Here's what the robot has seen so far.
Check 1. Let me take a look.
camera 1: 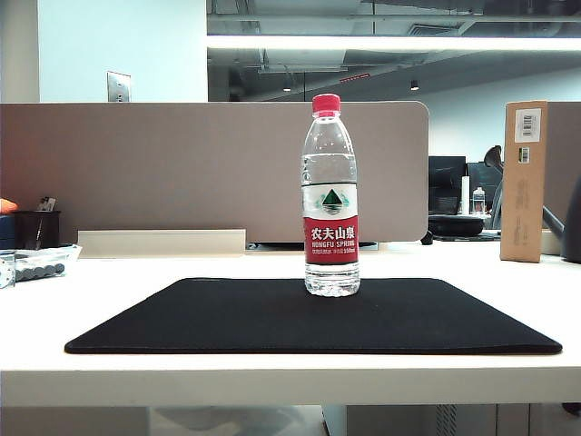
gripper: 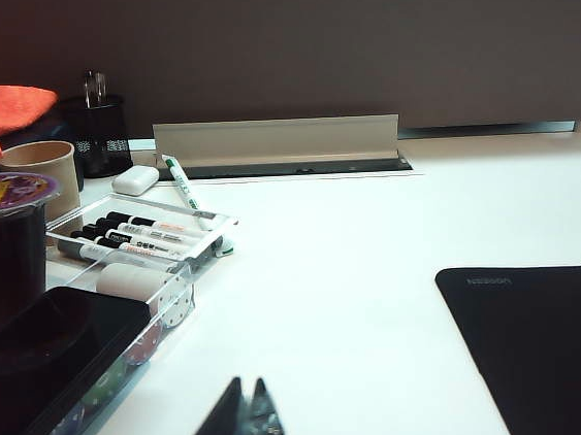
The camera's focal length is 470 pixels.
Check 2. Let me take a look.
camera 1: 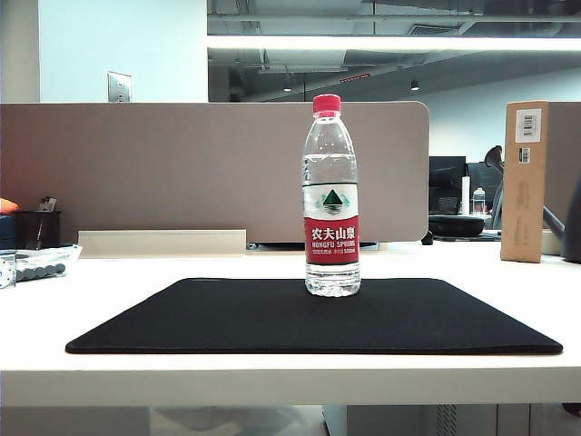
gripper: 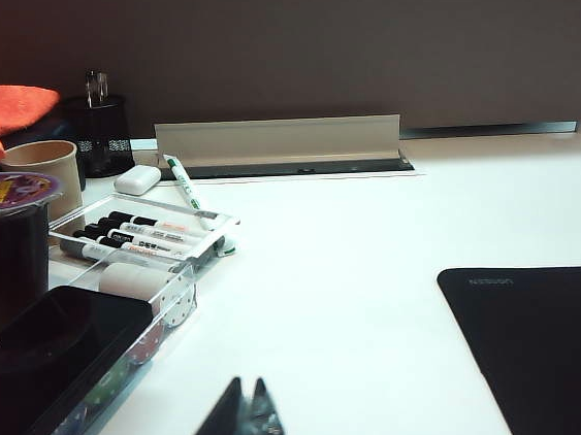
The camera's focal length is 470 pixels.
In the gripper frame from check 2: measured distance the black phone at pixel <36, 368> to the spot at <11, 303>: 10 cm
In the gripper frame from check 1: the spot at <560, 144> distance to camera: 70 cm
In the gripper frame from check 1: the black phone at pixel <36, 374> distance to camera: 24 cm
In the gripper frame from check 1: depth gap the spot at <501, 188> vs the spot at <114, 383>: 27 cm
